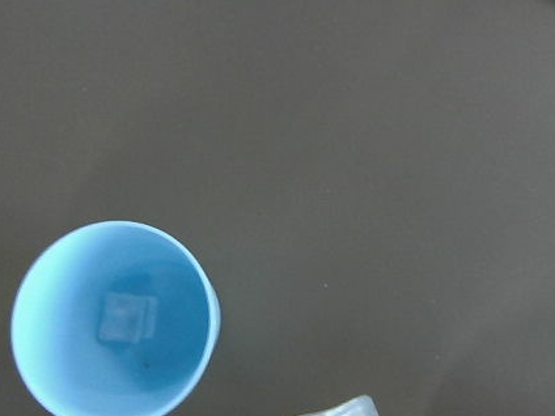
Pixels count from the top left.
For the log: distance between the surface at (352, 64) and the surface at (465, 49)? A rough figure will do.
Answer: Straight line: 62 millimeters.
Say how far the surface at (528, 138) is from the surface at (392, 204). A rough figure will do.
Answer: About 81 millimeters apart.
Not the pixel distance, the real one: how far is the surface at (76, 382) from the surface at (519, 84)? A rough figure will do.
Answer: My estimate is 263 millimeters.
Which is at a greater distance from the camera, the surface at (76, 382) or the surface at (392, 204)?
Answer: My answer is the surface at (392, 204).
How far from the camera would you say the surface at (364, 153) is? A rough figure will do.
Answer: The surface at (364, 153) sits about 318 millimeters away.
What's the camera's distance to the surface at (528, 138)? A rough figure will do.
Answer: Approximately 315 millimeters.
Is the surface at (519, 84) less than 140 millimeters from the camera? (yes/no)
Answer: No
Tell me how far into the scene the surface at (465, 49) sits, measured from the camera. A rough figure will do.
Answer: Estimated at 324 millimeters.
